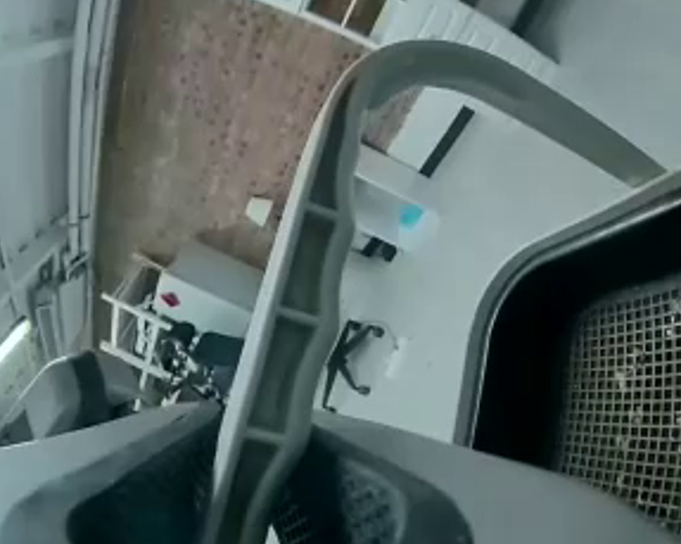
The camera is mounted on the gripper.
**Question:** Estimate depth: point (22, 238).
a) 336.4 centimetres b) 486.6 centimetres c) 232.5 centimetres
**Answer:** c) 232.5 centimetres

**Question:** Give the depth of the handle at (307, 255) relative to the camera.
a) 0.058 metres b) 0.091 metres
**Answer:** b) 0.091 metres

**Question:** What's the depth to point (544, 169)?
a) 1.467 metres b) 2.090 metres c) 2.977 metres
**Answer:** a) 1.467 metres

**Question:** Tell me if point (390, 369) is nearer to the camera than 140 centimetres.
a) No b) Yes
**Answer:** a) No

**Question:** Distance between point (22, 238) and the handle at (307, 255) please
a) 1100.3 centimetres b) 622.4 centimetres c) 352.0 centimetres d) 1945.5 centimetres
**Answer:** c) 352.0 centimetres

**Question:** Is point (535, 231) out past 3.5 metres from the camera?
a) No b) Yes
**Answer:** a) No

